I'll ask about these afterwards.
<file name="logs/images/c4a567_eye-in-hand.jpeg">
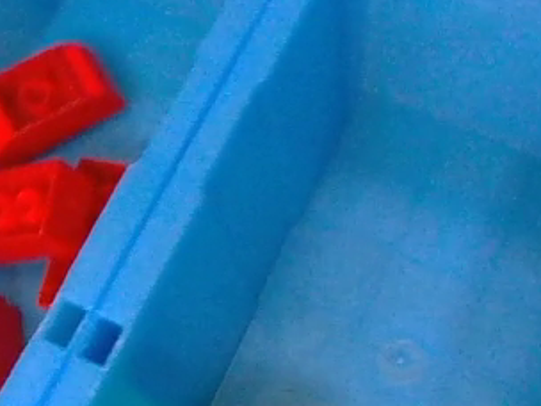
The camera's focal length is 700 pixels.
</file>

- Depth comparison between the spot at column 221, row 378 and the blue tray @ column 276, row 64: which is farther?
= spot at column 221, row 378
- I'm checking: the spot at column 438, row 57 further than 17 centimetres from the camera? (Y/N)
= Y
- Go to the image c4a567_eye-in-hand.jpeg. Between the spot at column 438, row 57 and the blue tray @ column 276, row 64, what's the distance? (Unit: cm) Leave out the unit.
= 9.5
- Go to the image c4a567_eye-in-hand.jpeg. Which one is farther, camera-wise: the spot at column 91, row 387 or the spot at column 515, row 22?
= spot at column 515, row 22
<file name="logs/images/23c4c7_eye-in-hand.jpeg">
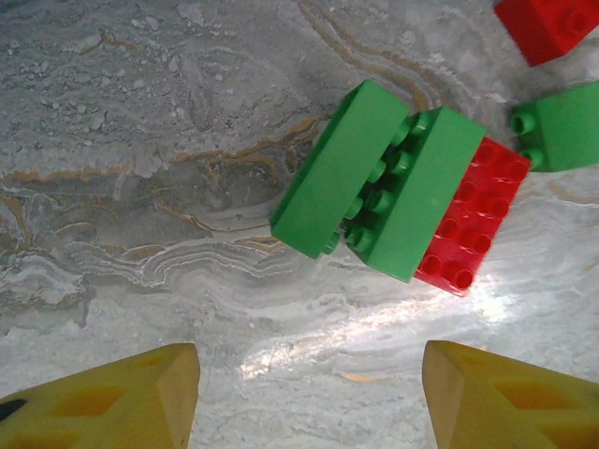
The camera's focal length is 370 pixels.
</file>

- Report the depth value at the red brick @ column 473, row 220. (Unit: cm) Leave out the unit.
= 15.0
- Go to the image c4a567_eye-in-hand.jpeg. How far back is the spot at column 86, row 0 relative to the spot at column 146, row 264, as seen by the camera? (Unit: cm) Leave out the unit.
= 17.0
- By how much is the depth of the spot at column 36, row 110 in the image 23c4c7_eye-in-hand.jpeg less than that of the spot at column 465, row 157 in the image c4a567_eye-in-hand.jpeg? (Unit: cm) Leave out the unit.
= 16.0
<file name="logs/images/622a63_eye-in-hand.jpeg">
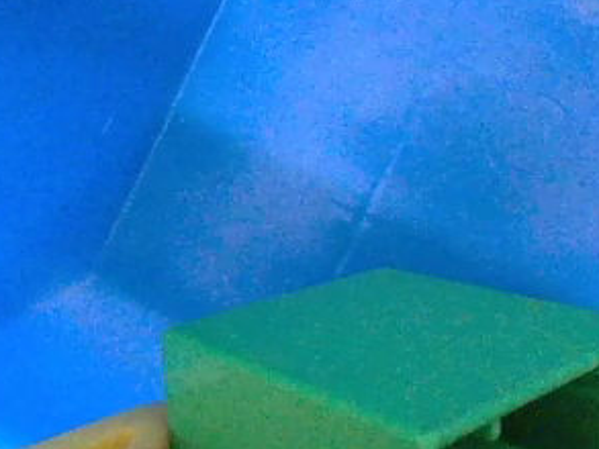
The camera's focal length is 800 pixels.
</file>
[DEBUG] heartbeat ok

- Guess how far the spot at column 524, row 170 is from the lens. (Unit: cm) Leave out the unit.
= 14.2
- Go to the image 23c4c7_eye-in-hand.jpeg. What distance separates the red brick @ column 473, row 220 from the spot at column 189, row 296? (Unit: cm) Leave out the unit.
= 12.5
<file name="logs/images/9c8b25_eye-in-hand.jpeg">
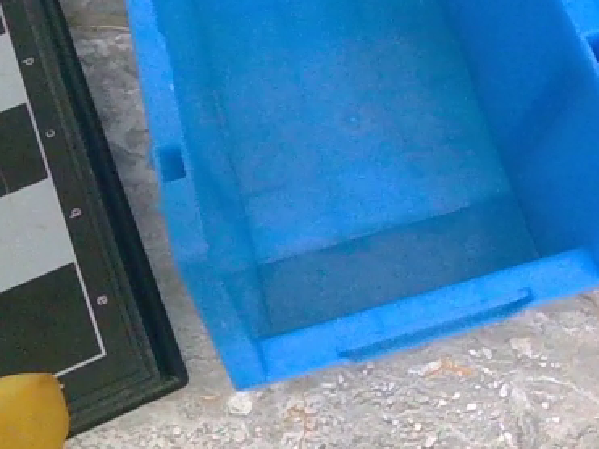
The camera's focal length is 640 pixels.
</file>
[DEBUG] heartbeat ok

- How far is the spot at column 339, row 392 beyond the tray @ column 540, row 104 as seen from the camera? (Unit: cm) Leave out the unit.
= 4.6
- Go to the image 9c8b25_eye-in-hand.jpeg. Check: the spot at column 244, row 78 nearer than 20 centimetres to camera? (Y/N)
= N
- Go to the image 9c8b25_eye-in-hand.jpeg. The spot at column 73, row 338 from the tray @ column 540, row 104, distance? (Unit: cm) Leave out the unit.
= 20.3
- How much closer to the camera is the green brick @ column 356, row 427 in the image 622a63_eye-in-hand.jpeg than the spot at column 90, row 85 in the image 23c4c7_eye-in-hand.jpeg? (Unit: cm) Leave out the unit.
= 7.7
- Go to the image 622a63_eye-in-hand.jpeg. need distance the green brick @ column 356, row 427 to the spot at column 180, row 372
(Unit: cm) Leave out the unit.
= 2.4
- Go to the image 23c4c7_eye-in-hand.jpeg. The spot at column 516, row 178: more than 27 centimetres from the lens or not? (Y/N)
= N
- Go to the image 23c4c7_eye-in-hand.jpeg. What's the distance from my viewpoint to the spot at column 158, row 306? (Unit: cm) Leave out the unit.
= 16.1
